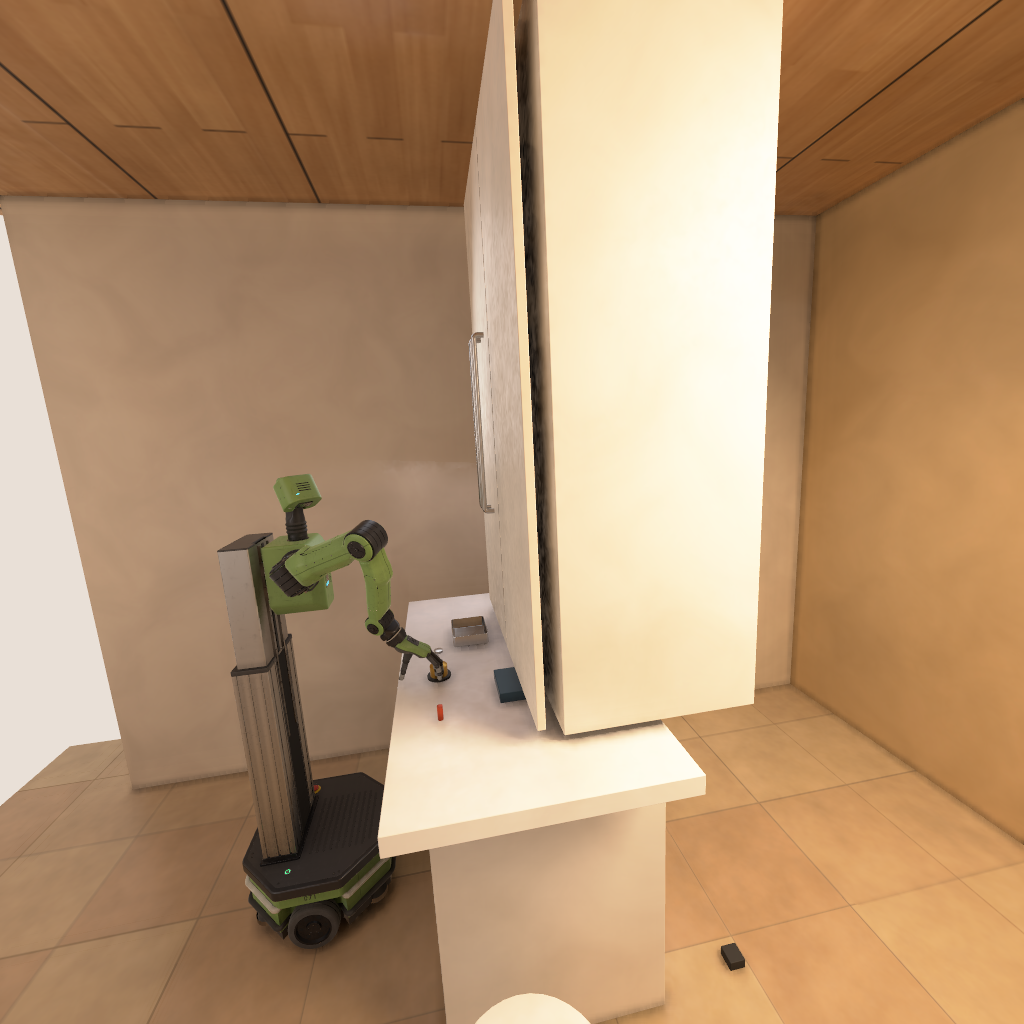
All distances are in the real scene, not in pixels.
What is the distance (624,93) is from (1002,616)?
2.236m

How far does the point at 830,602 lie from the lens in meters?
2.534

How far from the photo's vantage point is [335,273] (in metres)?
2.073

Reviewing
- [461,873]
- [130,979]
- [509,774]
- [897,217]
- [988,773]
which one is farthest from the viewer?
[897,217]

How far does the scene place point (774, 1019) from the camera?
1284 mm

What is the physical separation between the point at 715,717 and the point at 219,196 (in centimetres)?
351.9

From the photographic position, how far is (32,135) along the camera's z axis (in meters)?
1.495

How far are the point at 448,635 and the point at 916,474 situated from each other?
2154mm

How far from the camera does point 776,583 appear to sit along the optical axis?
274.9cm

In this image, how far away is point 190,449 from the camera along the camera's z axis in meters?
2.087

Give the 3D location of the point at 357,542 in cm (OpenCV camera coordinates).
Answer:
(-39.7, 7.8, 117.4)

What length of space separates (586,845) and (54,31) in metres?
2.451

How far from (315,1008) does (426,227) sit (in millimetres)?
2897

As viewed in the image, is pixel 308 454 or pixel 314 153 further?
pixel 308 454

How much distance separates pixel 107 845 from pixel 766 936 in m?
2.622

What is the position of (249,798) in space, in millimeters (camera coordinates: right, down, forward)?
(-1259, 1374, 2193)

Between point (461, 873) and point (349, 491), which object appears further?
point (349, 491)

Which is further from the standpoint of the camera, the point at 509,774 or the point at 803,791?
the point at 803,791

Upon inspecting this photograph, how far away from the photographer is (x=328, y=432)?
2.177 m

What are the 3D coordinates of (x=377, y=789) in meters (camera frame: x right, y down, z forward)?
(-0.551, 1.138, 1.874)

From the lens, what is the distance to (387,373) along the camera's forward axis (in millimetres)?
2180

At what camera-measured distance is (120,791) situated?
2284 millimetres

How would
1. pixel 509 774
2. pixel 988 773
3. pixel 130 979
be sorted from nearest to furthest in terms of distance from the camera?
pixel 509 774 < pixel 130 979 < pixel 988 773
